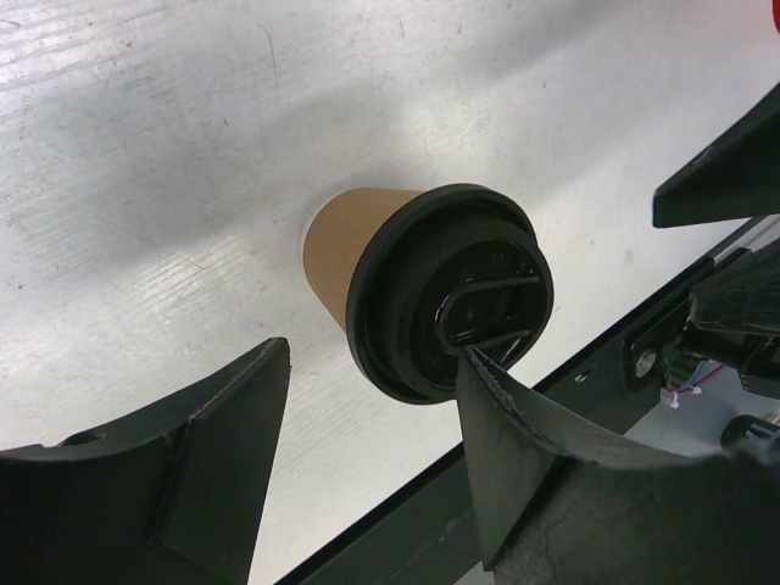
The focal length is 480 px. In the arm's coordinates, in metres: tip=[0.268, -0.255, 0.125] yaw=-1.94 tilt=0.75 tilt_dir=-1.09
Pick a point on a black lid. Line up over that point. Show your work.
Black lid: at (451, 277)
Where the gripper would land: (339, 328)
Error right in the picture ≈ 0.035 m
Error up in the picture ≈ 0.018 m
Picture right, in the arm's axes = (cos(yaw), sin(yaw)) = (cos(-1.94), sin(-1.94)) = (-0.361, -0.933)
Picture up, in the arm's axes = (-sin(yaw), cos(yaw)) = (0.933, -0.361)
Move = error right · picture right + error up · picture up = 0.035 · (-0.361, -0.933) + 0.018 · (0.933, -0.361) = (0.004, -0.039) m
Goal = tip + move = (0.268, -0.255) + (0.004, -0.039) = (0.272, -0.294) m
Distance to move = √(0.004² + (-0.039)²) = 0.039 m
Lined up before the move (within 0.02 m)? 0.039 ≥ 0.02, so no
